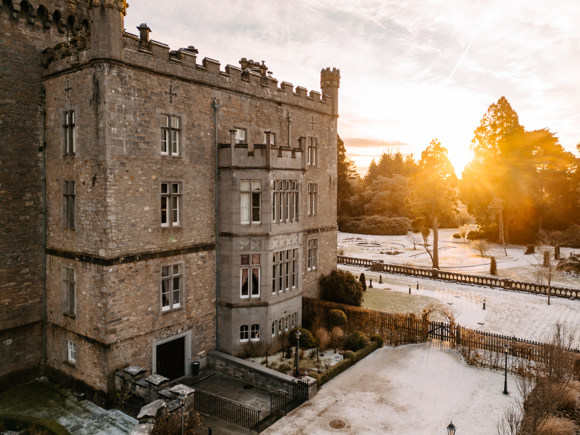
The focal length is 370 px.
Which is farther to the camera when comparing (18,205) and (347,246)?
(347,246)

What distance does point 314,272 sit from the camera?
2695cm

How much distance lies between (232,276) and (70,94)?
427 inches

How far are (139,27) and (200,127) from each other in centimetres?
486

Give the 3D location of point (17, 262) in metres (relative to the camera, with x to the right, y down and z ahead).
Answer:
(-12.26, 2.02, 16.88)

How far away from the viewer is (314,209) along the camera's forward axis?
26.9 meters

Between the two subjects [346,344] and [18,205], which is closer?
[18,205]

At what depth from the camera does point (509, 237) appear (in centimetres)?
6047

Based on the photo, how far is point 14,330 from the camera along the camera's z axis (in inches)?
661

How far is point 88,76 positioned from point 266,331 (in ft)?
46.2

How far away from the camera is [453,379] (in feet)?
56.7

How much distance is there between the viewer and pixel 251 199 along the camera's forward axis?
19375mm

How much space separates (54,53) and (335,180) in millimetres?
19034

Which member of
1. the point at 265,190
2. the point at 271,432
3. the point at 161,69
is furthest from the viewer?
the point at 265,190

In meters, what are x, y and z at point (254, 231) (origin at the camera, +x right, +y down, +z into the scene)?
(-1.83, 0.70, 19.19)

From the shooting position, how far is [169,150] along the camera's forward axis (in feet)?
55.5

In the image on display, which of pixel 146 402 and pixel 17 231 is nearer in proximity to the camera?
pixel 146 402

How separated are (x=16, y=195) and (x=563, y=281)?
44383 millimetres

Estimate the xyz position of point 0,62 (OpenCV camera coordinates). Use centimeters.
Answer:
(-1229, -659, 1593)

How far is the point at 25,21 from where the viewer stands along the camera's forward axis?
54.2 ft

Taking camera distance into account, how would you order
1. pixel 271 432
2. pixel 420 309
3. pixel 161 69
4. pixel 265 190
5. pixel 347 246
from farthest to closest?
pixel 347 246
pixel 420 309
pixel 265 190
pixel 161 69
pixel 271 432

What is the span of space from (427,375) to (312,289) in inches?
423

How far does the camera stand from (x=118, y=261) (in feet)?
49.2
